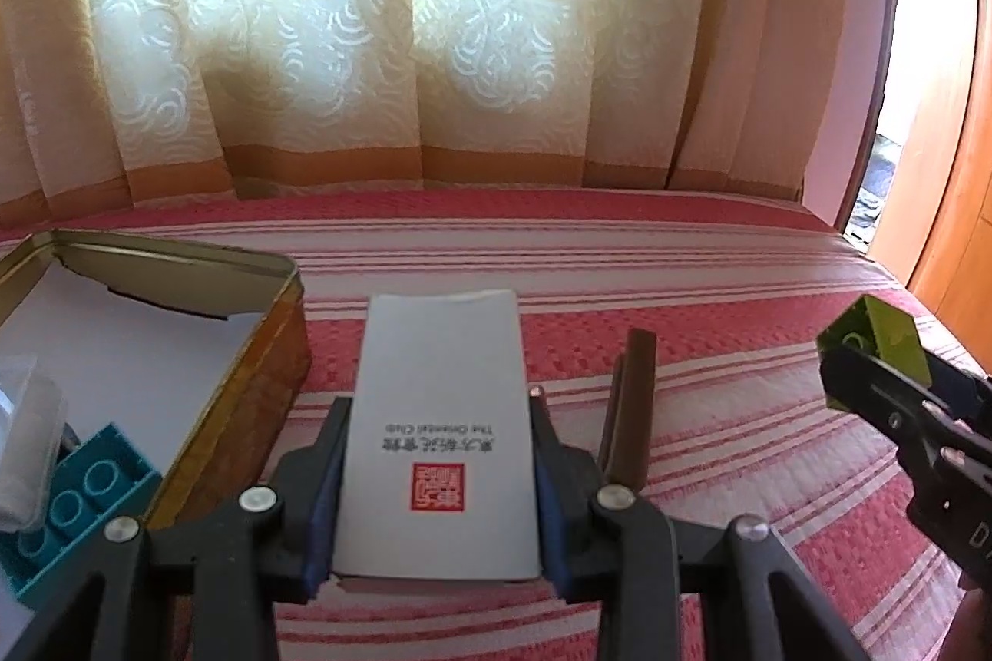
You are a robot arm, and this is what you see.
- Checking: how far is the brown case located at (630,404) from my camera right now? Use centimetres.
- Maybe 17.0 cm.
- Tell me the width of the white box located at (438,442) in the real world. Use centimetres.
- It's about 4.0 cm across.
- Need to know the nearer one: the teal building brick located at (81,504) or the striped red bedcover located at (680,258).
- The teal building brick is closer to the camera.
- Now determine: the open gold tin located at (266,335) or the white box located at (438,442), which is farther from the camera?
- I think the open gold tin.
